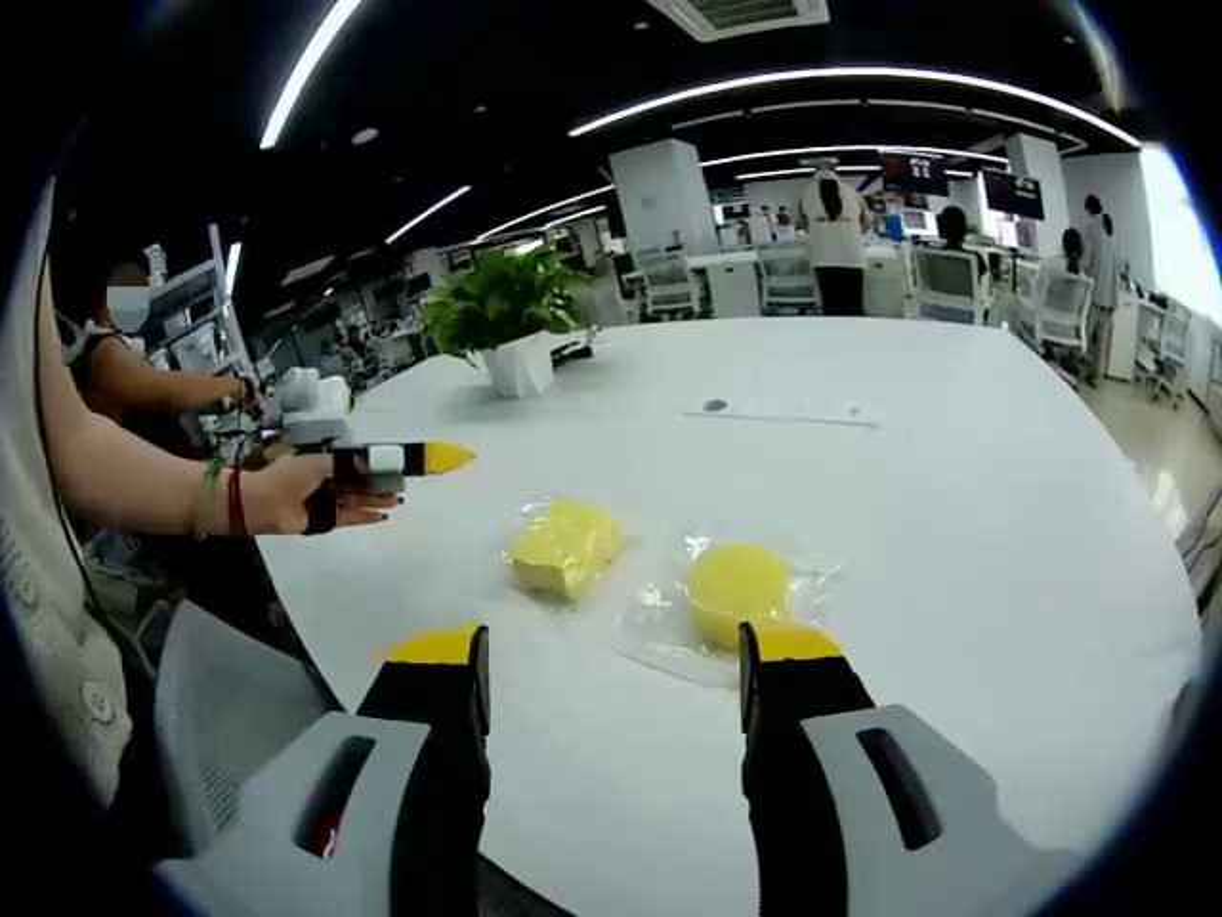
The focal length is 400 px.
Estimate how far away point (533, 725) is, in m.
0.231
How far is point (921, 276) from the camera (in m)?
1.720
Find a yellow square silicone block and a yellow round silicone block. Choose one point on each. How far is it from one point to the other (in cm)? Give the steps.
Yellow square silicone block: pixel (566, 547), depth ~ 34.0 cm
Yellow round silicone block: pixel (739, 585), depth ~ 25.9 cm
Gap in the image plane ~ 12.9 cm
Depth gap = 34.0 - 25.9 = 8.1 cm
Distance = sqrt(gap in the image plane**2 + depth gap**2) = sqrt(12.9**2 + 8.1**2) = 15.2 cm
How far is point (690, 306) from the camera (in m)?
3.174
